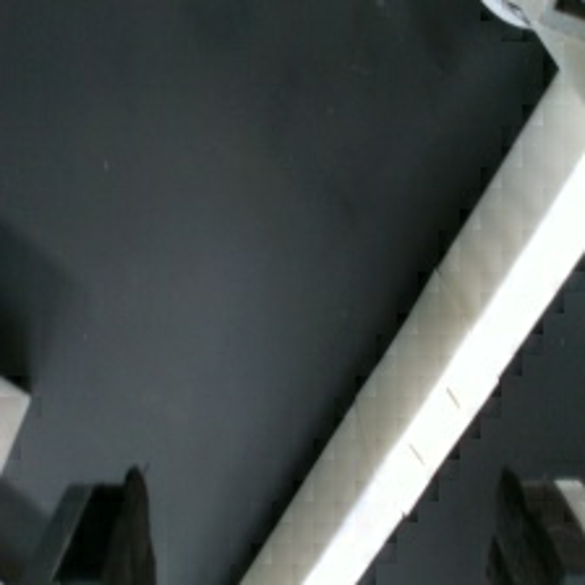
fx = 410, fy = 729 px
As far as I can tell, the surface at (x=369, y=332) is 19 centimeters from the camera.
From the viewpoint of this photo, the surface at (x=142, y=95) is 15 centimeters away.
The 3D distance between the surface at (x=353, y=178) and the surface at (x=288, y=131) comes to 3 centimeters.
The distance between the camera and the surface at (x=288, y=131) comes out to 16 centimeters.
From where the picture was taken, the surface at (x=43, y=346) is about 17 centimeters away.
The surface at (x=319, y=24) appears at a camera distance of 15 centimeters.
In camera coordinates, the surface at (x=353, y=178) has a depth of 17 centimeters.
